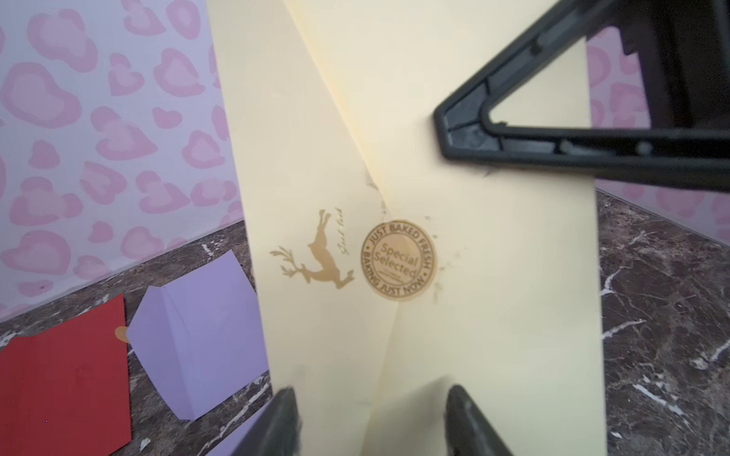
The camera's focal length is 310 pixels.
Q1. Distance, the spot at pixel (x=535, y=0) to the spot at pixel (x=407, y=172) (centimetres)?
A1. 5.7cm

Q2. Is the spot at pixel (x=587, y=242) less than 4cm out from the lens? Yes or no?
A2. No

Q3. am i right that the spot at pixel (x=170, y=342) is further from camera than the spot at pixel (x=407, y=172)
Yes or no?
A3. Yes

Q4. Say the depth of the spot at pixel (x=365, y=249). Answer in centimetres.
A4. 10.0cm

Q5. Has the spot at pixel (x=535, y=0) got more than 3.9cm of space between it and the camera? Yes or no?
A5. Yes

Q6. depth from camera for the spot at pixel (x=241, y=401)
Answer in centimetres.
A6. 33.9cm

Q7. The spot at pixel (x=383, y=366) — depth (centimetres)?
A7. 9.9cm

